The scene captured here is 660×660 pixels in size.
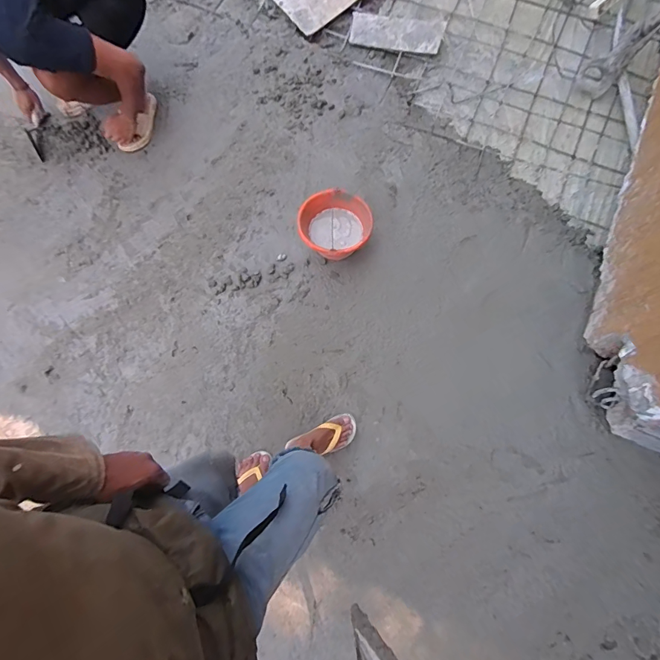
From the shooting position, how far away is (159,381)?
1423 mm

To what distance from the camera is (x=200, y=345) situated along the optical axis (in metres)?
1.45

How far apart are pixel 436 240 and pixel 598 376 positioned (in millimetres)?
734

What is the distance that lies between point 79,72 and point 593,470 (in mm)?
2126

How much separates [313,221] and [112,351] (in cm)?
90.5

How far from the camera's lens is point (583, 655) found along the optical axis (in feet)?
3.94

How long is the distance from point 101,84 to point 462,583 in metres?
2.04

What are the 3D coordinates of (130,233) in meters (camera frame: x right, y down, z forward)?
(-0.811, -0.388, 1.568)

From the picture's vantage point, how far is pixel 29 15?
1.10m

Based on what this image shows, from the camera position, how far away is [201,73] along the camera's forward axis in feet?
5.87

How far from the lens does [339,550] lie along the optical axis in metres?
1.28

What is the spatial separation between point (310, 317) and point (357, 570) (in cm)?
87.8

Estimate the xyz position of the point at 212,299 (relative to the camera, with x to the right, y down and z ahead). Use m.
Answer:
(-0.453, -0.115, 1.484)

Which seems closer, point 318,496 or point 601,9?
point 318,496

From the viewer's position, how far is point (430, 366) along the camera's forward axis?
1390 mm

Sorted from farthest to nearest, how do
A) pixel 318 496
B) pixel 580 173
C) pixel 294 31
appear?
pixel 294 31, pixel 580 173, pixel 318 496

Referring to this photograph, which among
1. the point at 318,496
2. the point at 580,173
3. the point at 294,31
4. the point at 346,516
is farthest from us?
the point at 294,31

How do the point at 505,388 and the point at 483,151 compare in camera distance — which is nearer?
the point at 505,388

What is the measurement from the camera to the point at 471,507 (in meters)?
1.31

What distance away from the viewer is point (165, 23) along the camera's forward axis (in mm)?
1854

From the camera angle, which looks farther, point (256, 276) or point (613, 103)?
point (613, 103)

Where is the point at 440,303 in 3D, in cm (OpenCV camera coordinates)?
(40.6, -9.7, 142.6)

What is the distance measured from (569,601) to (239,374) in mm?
1319
